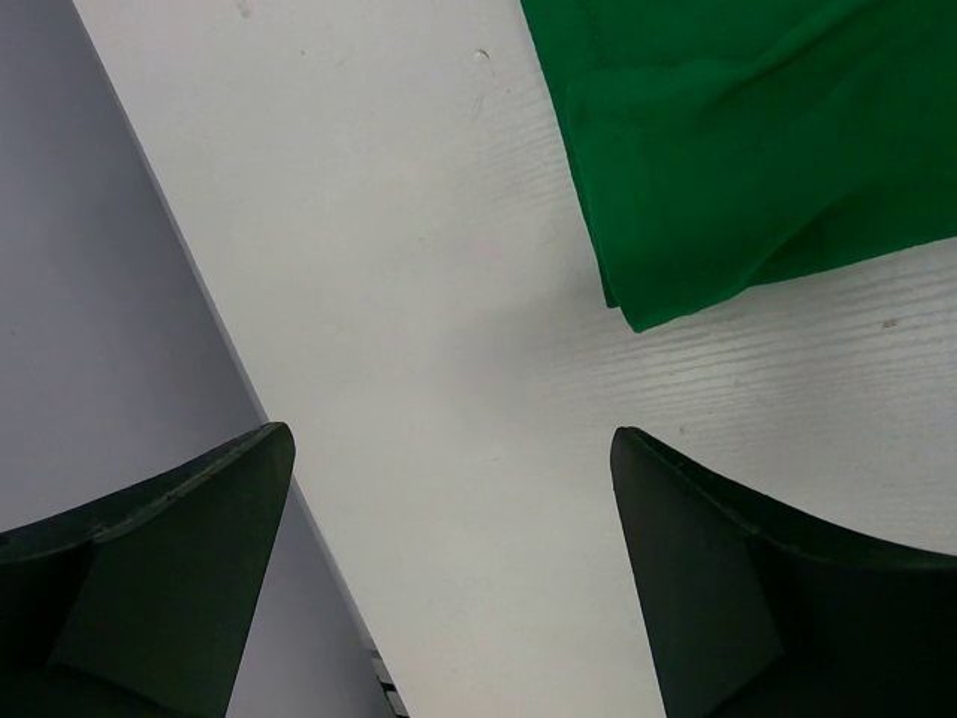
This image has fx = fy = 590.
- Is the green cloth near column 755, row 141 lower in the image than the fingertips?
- no
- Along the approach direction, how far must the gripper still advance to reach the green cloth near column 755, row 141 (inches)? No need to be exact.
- 3 in
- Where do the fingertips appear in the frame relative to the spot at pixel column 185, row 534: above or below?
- above
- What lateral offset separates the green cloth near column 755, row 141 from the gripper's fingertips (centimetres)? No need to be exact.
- right by 9 cm
